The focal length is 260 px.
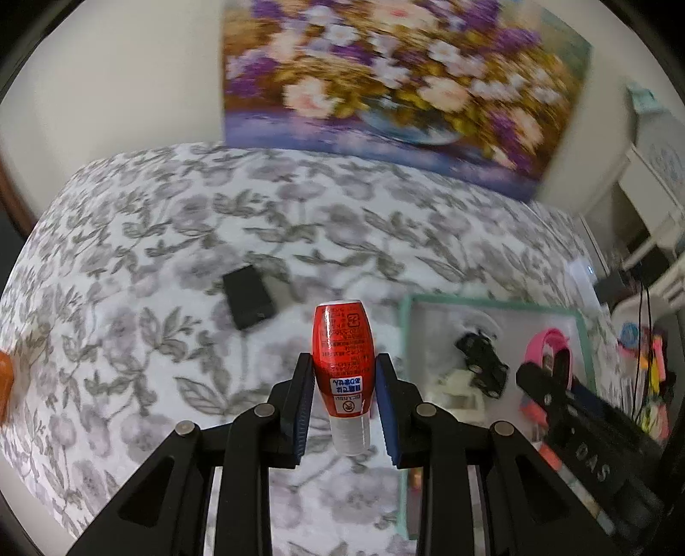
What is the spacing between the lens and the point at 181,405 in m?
0.20

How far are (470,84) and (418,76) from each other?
0.270 feet

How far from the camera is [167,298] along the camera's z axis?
244mm

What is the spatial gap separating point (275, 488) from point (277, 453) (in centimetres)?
17.0

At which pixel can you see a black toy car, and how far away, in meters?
(481,359), 0.206 meters

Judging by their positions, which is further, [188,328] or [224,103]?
[224,103]

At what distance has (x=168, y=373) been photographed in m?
0.21

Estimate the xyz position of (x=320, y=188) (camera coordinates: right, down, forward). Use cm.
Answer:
(-2.9, -14.7, 34.5)

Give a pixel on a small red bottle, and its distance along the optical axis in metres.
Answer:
[342,342], 0.108 metres

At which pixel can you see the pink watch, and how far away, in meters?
[552,342], 0.155 meters

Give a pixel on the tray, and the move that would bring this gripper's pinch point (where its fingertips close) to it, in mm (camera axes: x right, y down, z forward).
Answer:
(404, 325), offset (58, -6, 105)

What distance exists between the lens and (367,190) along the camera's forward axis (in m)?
0.35

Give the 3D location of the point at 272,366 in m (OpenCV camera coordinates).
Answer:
(-0.063, 0.066, 0.229)

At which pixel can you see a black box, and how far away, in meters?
[249, 296], 0.228 meters

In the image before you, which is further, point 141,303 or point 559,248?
point 559,248

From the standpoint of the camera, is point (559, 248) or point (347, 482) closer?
point (347, 482)

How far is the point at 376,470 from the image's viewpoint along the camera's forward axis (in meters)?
0.19

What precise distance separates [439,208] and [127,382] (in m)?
0.45

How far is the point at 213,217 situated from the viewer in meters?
0.30

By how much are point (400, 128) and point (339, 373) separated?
15.42 inches

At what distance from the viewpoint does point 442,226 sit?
0.34 m

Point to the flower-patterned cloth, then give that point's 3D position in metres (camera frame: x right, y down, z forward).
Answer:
(171,223), at (-0.231, -0.097, 0.295)

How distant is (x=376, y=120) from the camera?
342 millimetres
